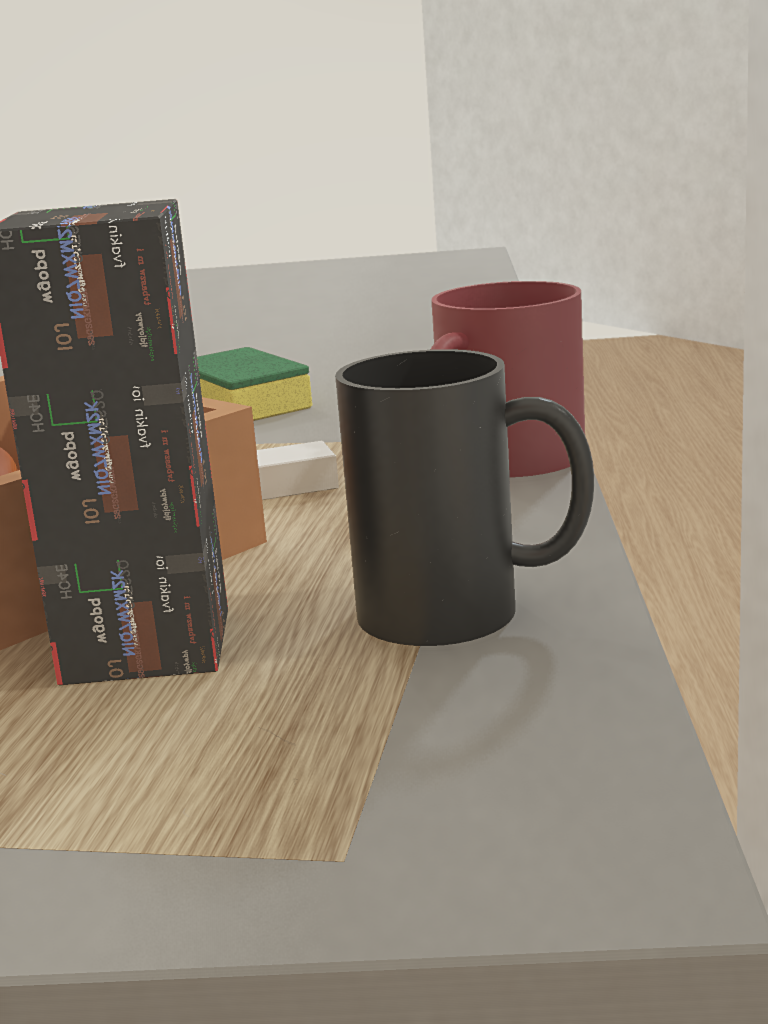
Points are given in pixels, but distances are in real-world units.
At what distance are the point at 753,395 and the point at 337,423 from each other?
0.887 m

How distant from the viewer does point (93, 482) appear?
21.04 inches

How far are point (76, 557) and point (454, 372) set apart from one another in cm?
18.6

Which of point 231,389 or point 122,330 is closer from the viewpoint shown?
point 122,330

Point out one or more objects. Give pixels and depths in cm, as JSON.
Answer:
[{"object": "box", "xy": [112, 439], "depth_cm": 52.9}, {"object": "sponge", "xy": [256, 381], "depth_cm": 94.1}]

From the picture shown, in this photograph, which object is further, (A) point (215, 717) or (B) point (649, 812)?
(A) point (215, 717)

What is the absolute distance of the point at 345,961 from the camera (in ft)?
1.245

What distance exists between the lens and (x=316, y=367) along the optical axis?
1.097 metres

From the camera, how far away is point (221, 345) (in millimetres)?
1210

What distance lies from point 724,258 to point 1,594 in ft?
14.879

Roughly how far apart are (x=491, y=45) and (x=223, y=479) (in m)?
5.279

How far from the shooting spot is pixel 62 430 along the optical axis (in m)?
0.527

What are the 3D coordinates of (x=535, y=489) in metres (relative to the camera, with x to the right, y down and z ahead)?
(0.087, -0.013, 0.761)

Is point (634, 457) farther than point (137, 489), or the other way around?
point (634, 457)

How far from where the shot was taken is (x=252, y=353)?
40.00 inches

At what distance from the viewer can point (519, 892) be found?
40.4 cm

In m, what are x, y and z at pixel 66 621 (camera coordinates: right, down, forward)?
(-0.132, 0.046, 0.554)

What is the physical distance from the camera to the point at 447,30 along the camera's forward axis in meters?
5.776
